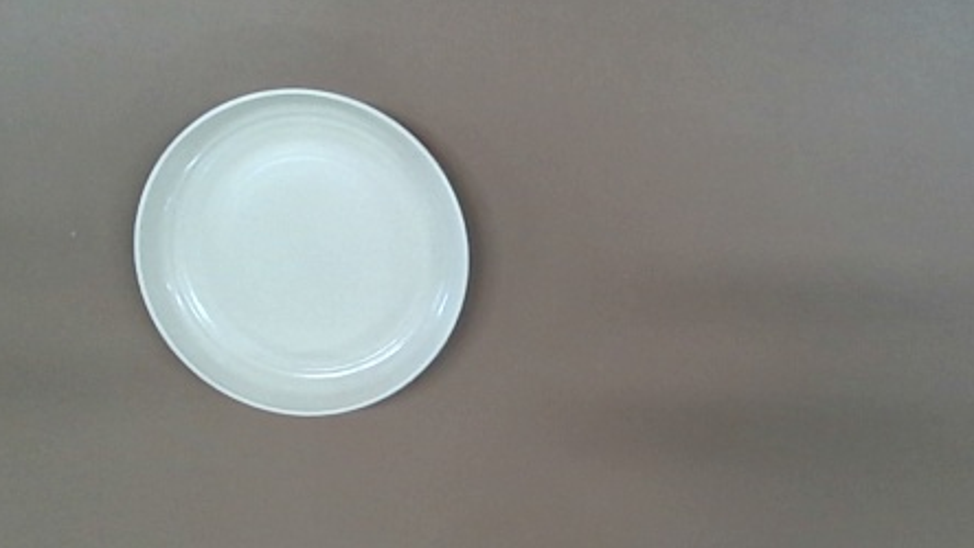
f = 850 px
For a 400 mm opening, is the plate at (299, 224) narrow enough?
Yep
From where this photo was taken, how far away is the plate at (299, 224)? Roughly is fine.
21 in
